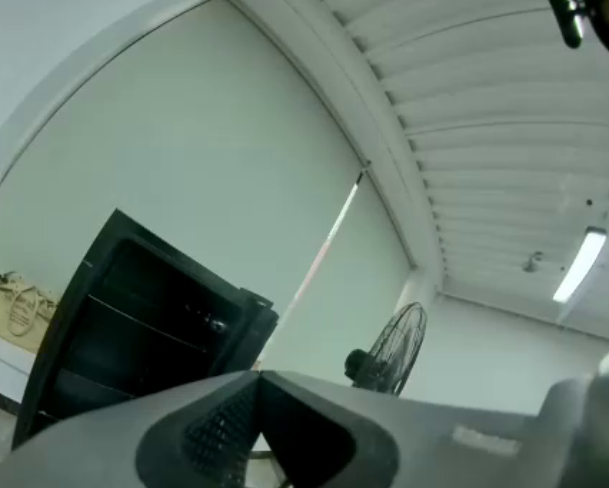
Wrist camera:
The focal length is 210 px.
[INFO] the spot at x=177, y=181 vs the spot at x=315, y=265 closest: the spot at x=177, y=181
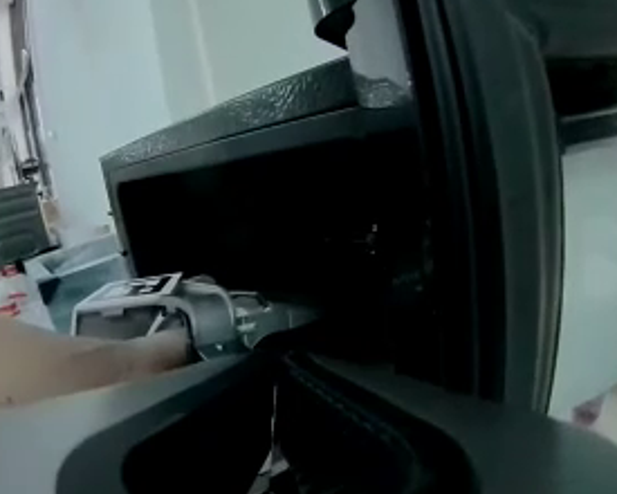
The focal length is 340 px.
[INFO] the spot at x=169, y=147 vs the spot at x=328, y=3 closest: the spot at x=328, y=3
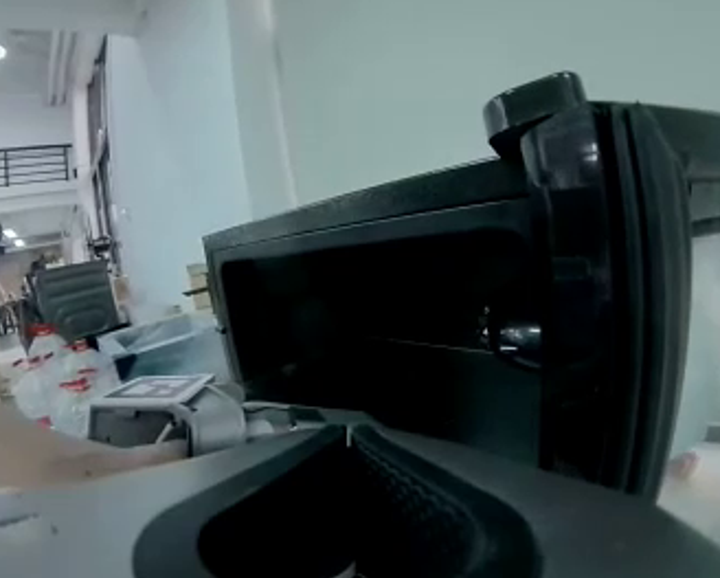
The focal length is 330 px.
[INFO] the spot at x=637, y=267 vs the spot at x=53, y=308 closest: the spot at x=637, y=267
